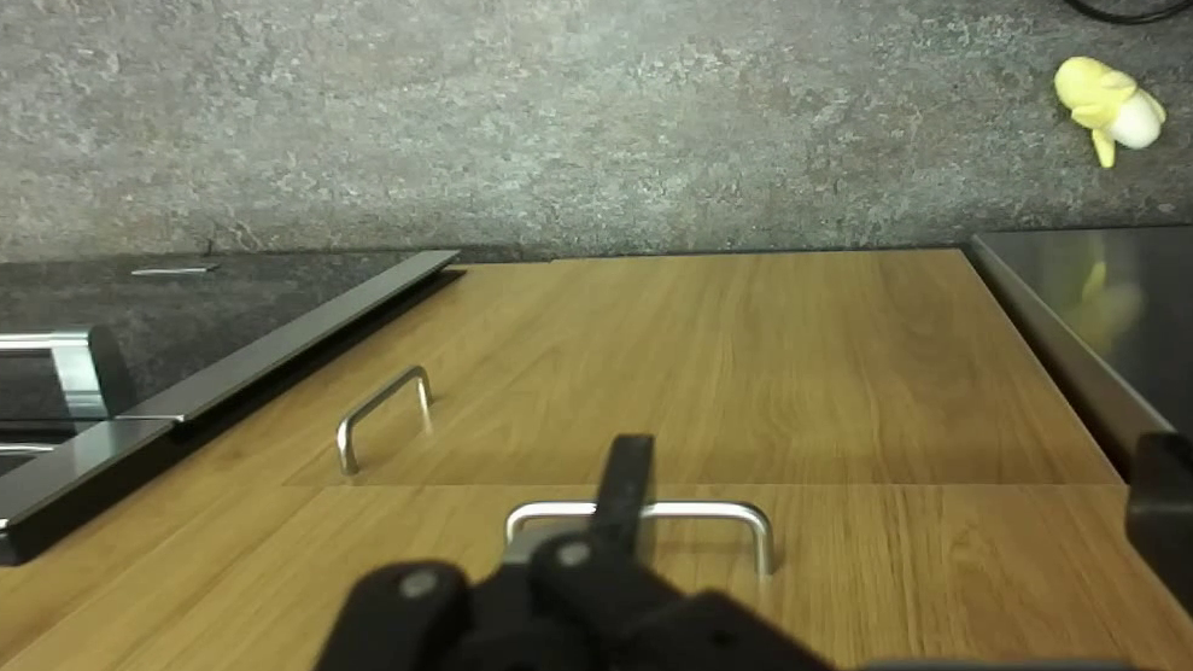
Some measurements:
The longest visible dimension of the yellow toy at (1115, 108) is 11.4 centimetres.
